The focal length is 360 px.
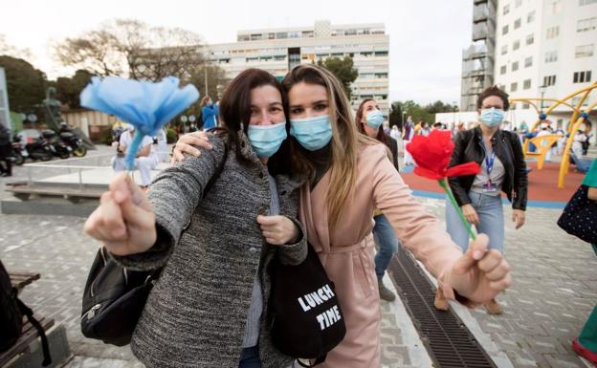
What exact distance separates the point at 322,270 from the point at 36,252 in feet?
17.7

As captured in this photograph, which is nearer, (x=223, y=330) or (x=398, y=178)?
(x=223, y=330)

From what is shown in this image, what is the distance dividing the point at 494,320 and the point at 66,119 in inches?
1677

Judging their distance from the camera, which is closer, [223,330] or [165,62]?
[223,330]

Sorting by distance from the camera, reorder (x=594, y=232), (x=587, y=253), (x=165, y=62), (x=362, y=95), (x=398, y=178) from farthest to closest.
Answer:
(x=362, y=95) > (x=165, y=62) > (x=587, y=253) > (x=594, y=232) > (x=398, y=178)

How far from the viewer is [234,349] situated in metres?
1.29

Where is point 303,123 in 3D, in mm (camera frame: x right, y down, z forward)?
(23, -267, 1577)

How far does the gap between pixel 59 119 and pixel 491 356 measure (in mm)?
31068

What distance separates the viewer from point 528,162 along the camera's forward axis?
16.2 m

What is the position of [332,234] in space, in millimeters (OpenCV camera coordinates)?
(148, 221, 1555)

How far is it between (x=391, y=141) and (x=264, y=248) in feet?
9.58

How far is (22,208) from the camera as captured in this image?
7.29 meters

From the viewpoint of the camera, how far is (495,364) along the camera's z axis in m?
2.68

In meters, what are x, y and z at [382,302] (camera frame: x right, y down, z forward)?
(0.88, 1.24, 3.73)

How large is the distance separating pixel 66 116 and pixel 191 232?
142 ft

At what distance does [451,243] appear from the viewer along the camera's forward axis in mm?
1187

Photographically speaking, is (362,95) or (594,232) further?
(362,95)

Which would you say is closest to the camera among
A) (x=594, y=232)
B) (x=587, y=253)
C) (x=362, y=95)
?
(x=594, y=232)

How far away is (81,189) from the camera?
7195 millimetres

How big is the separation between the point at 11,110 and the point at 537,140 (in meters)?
39.5

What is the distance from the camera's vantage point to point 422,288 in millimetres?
4078

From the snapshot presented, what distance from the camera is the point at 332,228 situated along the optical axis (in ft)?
5.06

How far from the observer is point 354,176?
1500mm
